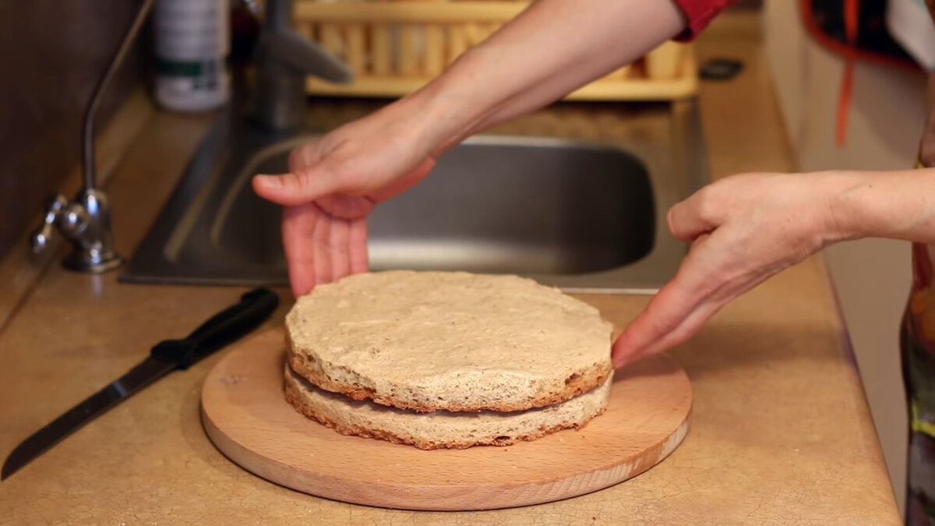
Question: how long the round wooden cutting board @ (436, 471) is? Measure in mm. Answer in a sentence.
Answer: End to end, the round wooden cutting board @ (436, 471) spans about 279 mm.

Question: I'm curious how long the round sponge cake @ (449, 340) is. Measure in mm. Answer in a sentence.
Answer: At full length, the round sponge cake @ (449, 340) measures close to 198 mm.

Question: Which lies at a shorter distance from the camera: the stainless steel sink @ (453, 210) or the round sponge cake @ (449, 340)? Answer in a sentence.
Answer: Of the stainless steel sink @ (453, 210) and the round sponge cake @ (449, 340), the lower depth value goes to the round sponge cake.

